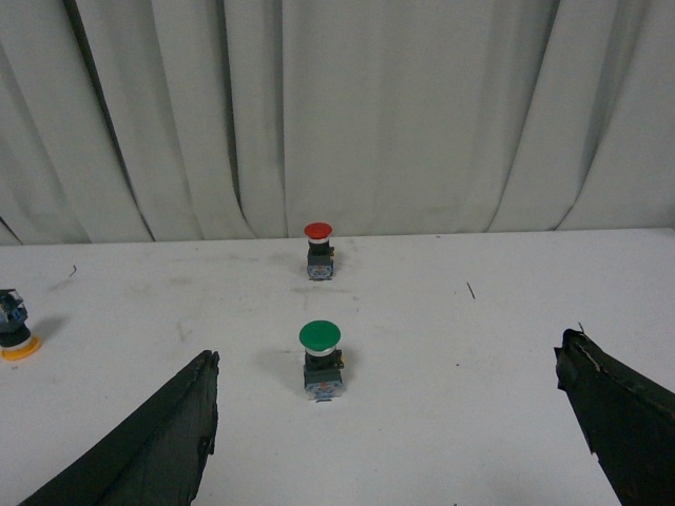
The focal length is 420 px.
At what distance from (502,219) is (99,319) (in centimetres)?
61.1

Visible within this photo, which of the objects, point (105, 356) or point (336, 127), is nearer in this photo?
point (105, 356)

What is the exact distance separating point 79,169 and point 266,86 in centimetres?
30.8

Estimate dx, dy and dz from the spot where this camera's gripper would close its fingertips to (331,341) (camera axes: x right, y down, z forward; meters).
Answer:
(-0.014, 0.057, 0.300)

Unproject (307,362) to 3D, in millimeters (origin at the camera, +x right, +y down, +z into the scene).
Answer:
(-30, 101, 409)

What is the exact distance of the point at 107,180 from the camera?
627mm

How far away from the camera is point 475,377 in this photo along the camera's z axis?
439 mm

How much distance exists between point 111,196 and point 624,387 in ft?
2.31

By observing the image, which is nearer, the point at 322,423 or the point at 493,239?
the point at 322,423

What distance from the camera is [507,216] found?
68.0cm

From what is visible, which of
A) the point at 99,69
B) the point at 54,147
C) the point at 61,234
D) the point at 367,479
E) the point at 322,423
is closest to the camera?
the point at 367,479

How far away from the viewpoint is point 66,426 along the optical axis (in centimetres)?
40.3

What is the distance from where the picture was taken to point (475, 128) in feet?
1.95

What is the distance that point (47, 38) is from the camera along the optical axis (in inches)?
20.39

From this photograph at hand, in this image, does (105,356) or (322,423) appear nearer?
(322,423)

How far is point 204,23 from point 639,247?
2.322ft

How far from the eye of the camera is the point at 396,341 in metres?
0.49

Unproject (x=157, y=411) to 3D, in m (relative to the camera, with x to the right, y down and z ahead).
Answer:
(-0.033, 0.028, 0.076)

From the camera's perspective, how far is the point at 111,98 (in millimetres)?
549

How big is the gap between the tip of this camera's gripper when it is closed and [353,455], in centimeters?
30.7

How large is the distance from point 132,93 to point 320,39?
25.8 cm

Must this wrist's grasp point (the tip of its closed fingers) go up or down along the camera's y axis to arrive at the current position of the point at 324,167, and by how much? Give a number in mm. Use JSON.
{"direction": "up", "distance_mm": 156}

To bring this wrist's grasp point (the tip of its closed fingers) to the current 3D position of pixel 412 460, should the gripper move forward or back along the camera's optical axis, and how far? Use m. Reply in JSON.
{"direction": "forward", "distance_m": 0.262}

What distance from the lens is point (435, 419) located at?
0.40m

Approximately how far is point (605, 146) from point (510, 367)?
380mm

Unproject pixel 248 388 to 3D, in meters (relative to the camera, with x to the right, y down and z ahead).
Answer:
(-0.093, 0.135, 0.435)

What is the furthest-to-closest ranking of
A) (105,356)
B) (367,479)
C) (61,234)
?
1. (61,234)
2. (105,356)
3. (367,479)
